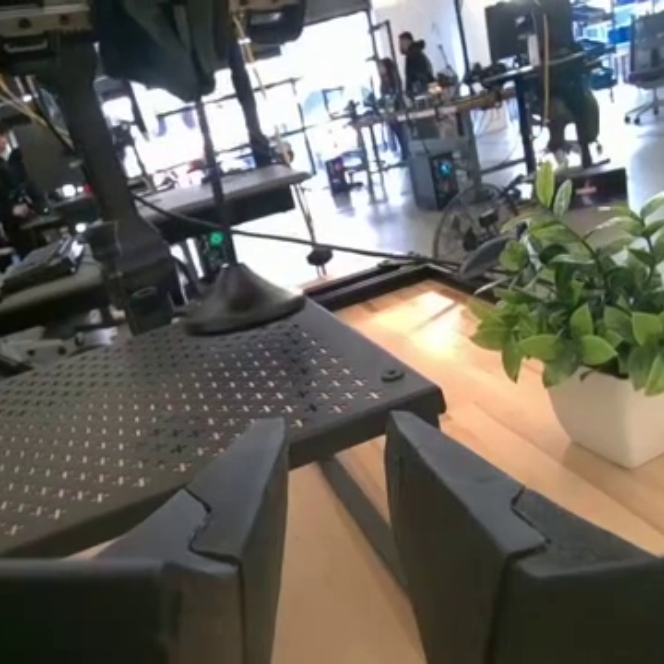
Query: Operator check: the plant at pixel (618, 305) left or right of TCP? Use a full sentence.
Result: Relative to my fingers, the plant at pixel (618, 305) is on my right.
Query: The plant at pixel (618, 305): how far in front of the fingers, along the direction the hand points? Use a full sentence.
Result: For the fingertips to be even with the plant at pixel (618, 305), the arm must advance 21.6 centimetres.
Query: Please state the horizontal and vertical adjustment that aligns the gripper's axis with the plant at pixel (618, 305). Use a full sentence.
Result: It's 17.1 centimetres to the right and 4.3 centimetres down in the gripper's frame.
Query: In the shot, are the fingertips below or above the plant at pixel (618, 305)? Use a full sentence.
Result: In the shot, the fingertips are below the plant at pixel (618, 305).
